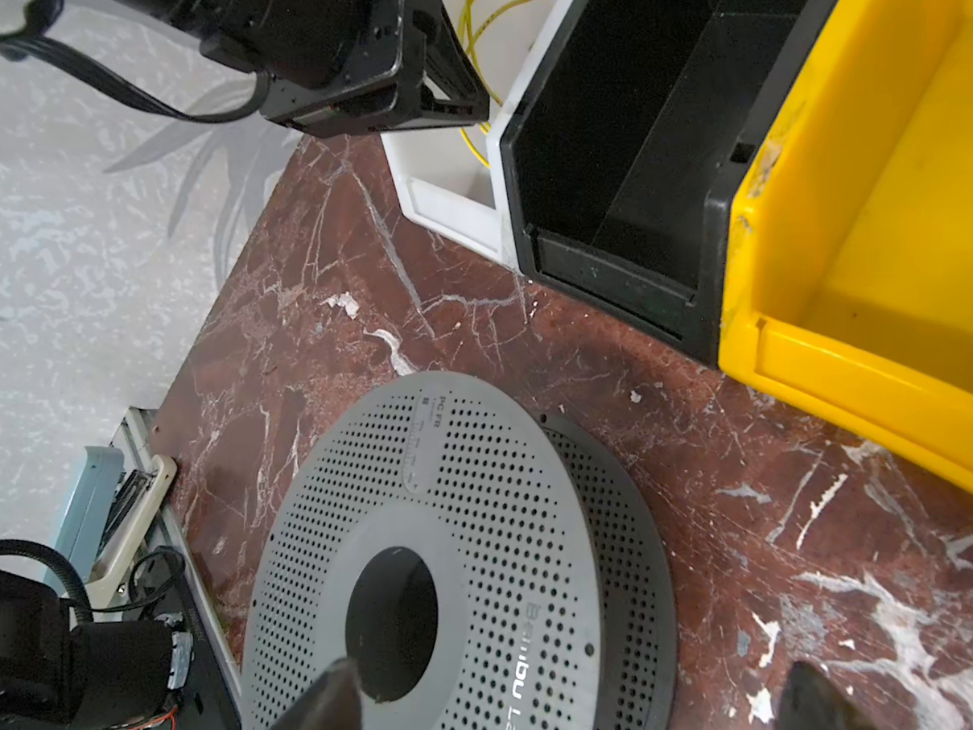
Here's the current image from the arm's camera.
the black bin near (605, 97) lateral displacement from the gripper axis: 2.4cm right
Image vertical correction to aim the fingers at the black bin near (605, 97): up
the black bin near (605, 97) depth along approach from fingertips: 22.8cm
